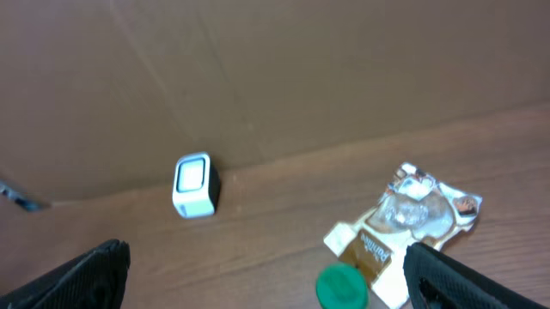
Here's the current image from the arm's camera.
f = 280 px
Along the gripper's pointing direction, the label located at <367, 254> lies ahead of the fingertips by 262 mm.
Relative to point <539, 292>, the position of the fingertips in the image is higher.
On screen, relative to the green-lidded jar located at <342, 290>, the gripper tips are higher.
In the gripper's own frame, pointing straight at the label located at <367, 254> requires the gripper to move down.
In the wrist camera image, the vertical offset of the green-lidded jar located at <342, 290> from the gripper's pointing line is 234 mm down.
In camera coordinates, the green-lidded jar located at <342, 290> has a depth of 352 mm.
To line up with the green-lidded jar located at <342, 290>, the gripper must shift right.
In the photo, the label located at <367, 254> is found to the right of the gripper.
